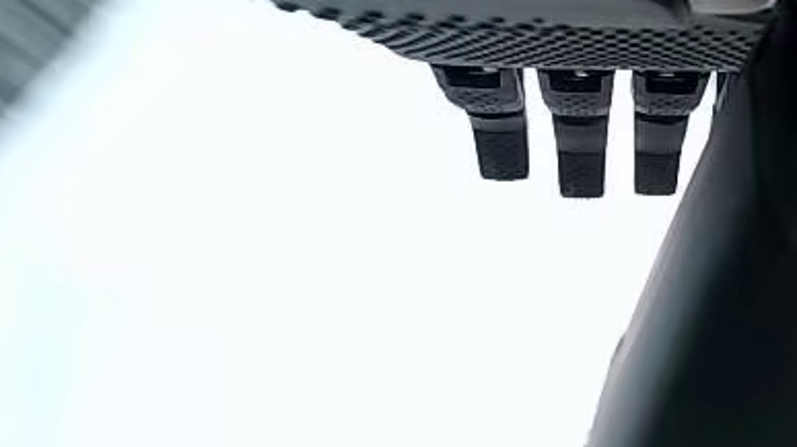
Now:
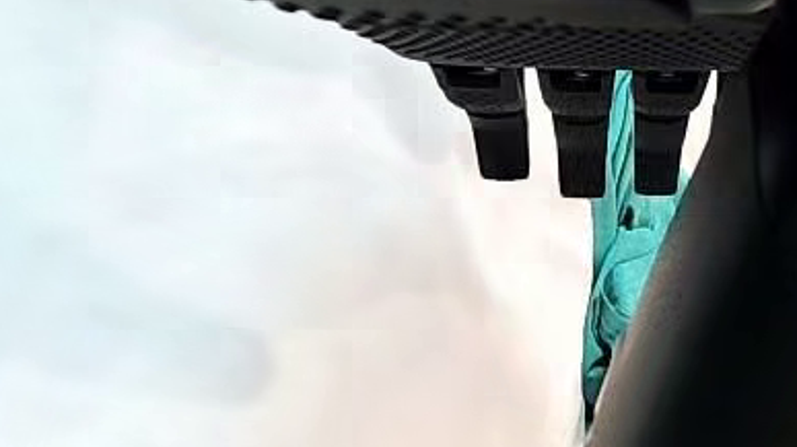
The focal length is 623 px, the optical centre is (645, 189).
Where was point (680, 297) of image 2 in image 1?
on the gripper
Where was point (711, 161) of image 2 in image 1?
on the gripper
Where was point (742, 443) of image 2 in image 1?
on the gripper
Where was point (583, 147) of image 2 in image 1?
on the gripper
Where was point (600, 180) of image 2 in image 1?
on the gripper
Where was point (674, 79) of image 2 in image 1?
on the gripper
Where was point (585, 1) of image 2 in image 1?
on the gripper
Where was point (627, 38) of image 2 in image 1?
on the gripper
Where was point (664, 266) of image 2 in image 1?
on the gripper
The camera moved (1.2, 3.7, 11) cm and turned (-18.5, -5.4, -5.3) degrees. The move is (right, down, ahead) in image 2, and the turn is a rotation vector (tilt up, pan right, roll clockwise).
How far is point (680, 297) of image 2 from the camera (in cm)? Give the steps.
Match in image 1: it moves with the camera, so can't triangulate
Depth by eye ~ 6.8 cm
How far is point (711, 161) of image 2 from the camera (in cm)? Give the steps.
Match in image 1: it moves with the camera, so can't triangulate
Depth by eye ~ 6.5 cm
